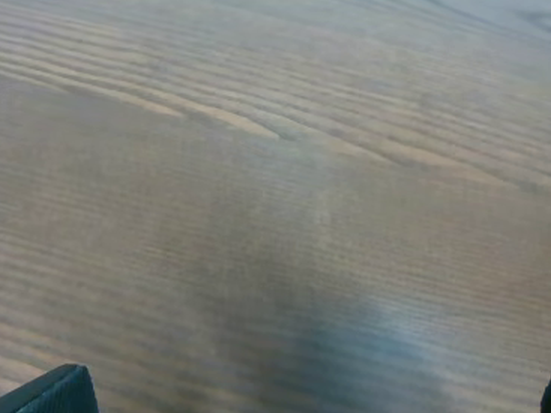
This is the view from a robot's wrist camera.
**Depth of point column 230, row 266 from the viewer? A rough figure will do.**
249 millimetres

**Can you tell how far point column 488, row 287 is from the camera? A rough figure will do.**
254 millimetres

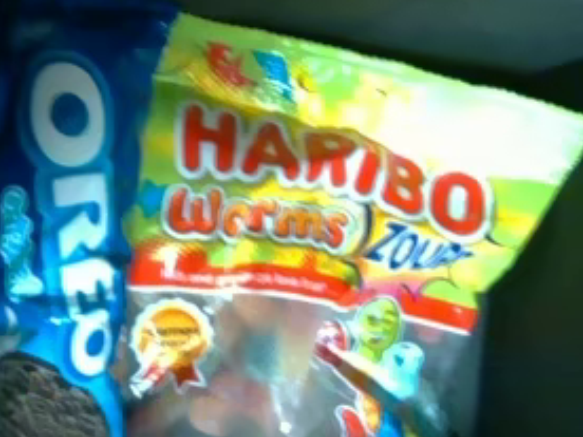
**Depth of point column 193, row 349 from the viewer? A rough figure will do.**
220 millimetres

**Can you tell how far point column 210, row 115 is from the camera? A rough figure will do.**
221 millimetres

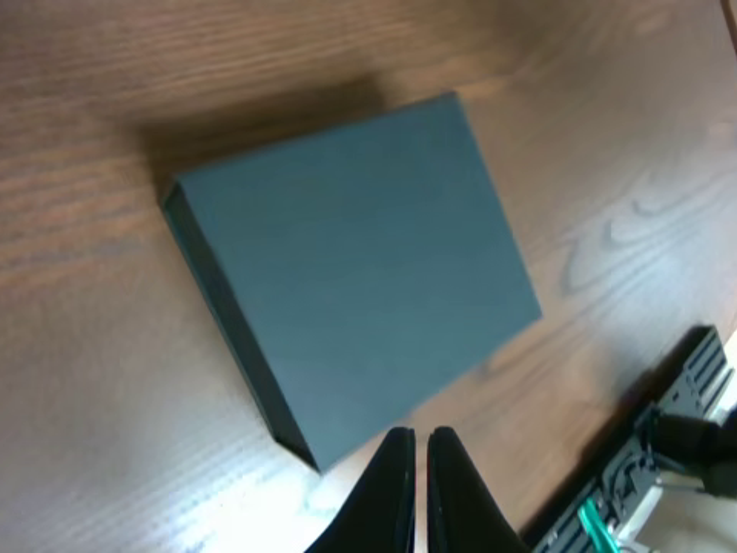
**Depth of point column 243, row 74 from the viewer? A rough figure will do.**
370 millimetres

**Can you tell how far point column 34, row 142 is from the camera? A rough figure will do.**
309 millimetres

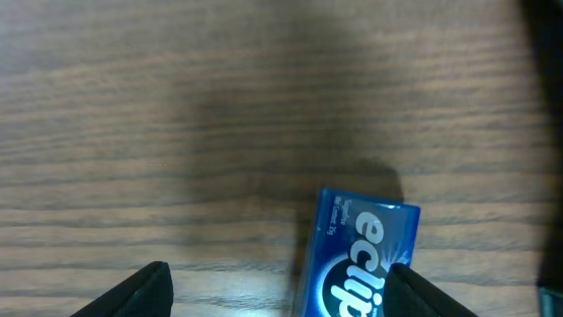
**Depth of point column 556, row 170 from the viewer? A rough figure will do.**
144 millimetres

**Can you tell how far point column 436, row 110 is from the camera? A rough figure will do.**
149 millimetres

